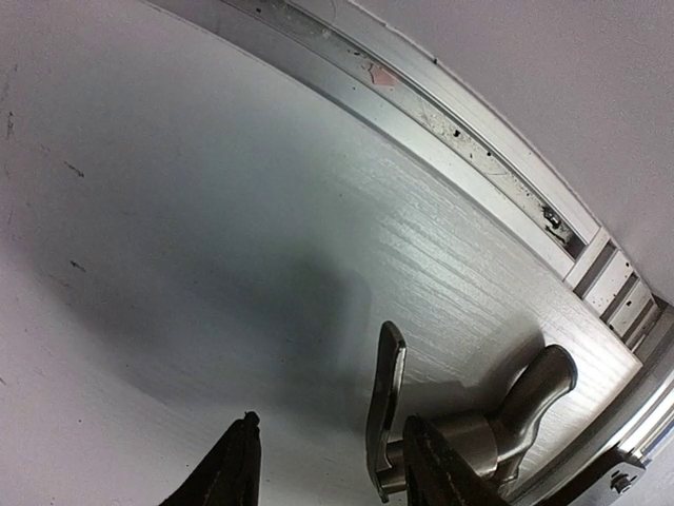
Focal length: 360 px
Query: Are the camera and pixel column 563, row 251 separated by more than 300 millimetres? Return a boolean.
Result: False
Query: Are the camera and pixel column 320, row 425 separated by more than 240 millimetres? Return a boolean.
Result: False
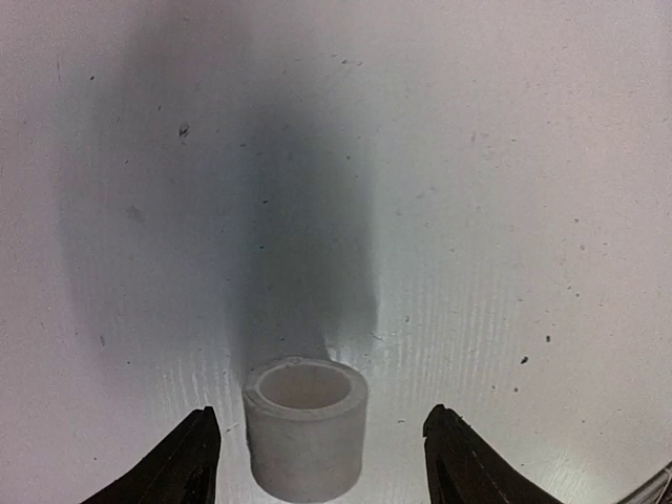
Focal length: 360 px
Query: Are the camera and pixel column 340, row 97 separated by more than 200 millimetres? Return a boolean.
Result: False
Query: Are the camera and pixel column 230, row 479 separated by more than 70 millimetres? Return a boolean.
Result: True
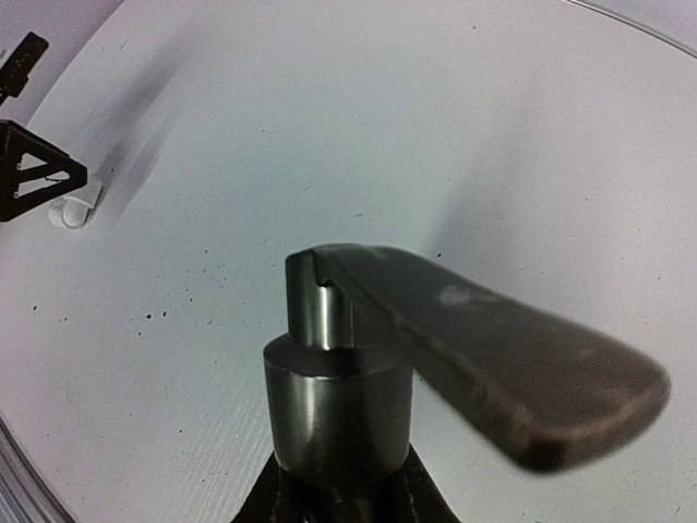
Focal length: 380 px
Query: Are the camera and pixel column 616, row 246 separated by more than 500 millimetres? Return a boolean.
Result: False
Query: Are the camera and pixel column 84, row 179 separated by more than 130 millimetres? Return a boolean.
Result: True
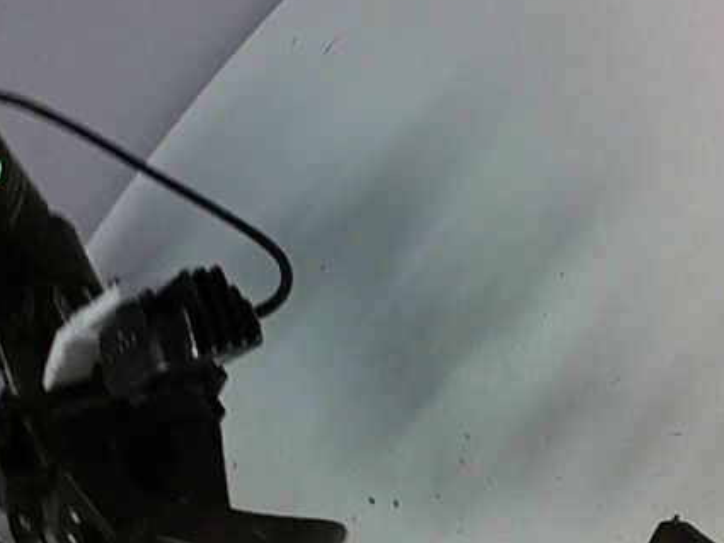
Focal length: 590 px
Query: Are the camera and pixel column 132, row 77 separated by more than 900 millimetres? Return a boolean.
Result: False
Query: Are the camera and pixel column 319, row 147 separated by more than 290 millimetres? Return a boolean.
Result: True
